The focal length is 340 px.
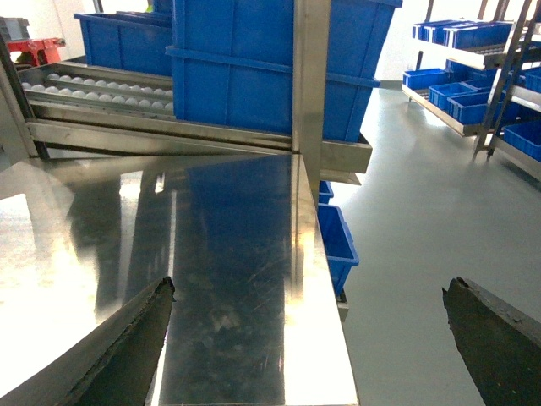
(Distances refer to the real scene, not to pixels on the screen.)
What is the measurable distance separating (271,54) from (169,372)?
26.23 inches

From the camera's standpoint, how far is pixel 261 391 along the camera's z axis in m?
0.283

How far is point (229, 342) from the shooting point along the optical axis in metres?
0.326

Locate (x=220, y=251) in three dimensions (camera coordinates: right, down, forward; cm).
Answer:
(-7.6, 5.7, 45.3)

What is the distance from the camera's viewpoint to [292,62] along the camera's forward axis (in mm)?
750

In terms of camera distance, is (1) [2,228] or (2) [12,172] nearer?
(1) [2,228]

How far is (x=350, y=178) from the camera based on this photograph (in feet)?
2.871

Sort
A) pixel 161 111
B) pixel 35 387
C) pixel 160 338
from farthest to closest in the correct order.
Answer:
pixel 161 111 > pixel 160 338 > pixel 35 387

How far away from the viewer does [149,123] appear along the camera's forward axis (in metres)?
0.768

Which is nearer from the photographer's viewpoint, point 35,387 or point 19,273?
point 35,387

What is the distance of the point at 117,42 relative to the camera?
1.144 metres

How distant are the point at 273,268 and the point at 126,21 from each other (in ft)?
3.570

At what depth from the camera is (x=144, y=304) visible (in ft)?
0.274

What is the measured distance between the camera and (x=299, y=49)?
652mm

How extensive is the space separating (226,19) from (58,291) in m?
0.613

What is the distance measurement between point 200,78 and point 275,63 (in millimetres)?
176

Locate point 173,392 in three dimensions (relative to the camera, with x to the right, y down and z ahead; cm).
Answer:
(-8.6, 15.4, 28.2)
